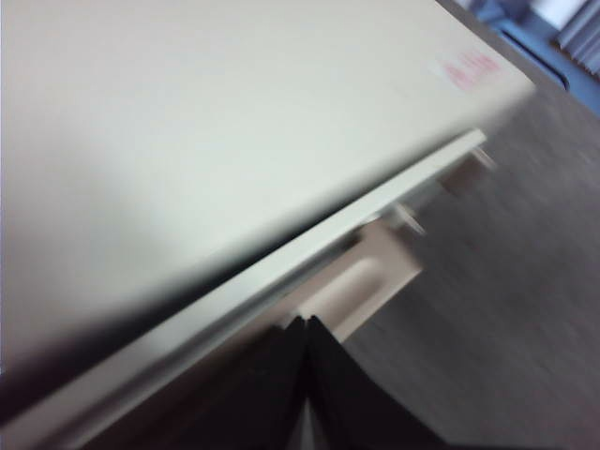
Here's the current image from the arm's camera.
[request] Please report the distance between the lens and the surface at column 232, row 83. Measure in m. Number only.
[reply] 0.152
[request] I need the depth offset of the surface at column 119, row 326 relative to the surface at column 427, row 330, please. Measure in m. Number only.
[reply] -0.265
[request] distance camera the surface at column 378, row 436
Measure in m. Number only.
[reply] 0.066
